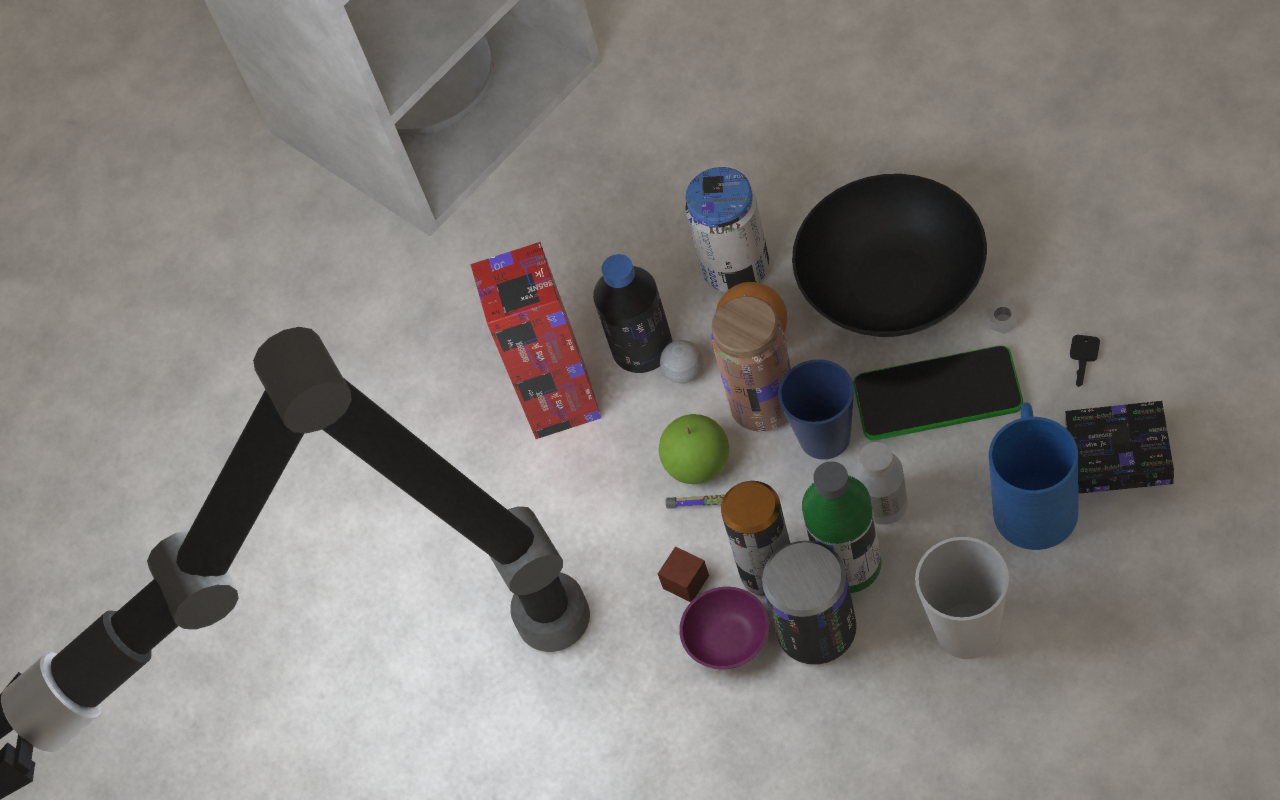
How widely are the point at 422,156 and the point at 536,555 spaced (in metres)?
0.618

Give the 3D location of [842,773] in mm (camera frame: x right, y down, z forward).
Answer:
(179, 330, 1978)

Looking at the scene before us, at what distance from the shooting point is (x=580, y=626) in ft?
6.802

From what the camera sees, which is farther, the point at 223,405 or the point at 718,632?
the point at 223,405

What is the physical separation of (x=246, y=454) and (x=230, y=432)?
2.019 feet

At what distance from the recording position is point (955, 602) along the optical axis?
80.01 inches

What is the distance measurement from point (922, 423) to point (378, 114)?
607 mm

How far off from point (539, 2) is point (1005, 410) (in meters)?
0.689

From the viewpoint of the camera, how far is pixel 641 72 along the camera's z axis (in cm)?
242.6

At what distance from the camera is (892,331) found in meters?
2.180

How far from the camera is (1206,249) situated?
7.185 ft

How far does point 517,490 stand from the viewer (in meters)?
2.183

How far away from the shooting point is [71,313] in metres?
2.390

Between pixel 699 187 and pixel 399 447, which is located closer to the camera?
pixel 399 447

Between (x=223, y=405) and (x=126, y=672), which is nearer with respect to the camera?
(x=126, y=672)

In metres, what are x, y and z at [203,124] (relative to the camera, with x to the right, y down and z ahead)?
(-0.486, -0.307, 2.496)

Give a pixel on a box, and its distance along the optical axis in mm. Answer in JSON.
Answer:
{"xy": [1121, 446], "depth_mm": 2066}

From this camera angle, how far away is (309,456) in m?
2.245

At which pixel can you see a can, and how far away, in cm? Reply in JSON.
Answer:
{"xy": [753, 529], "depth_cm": 196.7}
